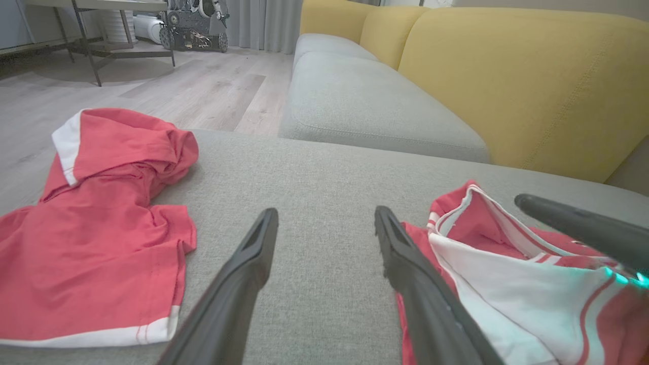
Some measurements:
From where this photo was taken, how far away is the crumpled garment at pixel (91, 264), in centimeters?
17.9cm.
From where this photo was taken, how far away is the yellow backrest at pixel (506, 86), in centimeters?
67.9cm.
From where this photo was taken, how far away is the jersey at pixel (532, 294), in centimeters?
17.4cm.
From where this photo was taken, how far away is the spot at pixel (456, 59), in centimeters?
92.2cm.
From where this photo was taken, how far away is the spot at pixel (324, 188), in centimeters?
30.4cm.
From where this photo was taken, how far away is the spot at pixel (98, 162), in centimeters?
21.7cm.
